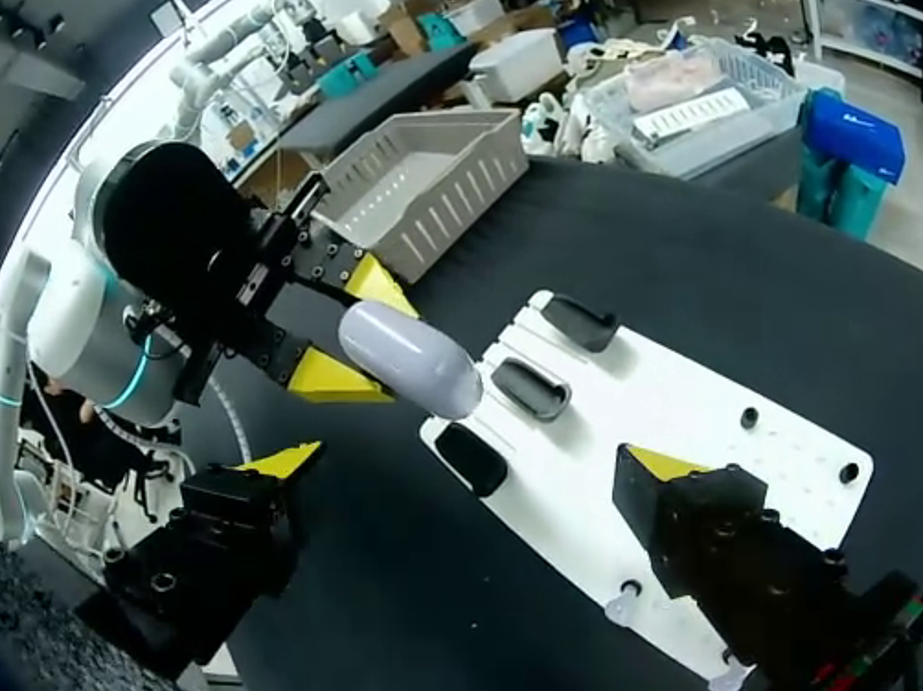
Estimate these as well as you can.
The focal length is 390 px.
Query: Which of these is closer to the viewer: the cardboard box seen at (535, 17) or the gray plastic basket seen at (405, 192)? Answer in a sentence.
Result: Of the cardboard box seen at (535, 17) and the gray plastic basket seen at (405, 192), the camera is closer to the gray plastic basket.
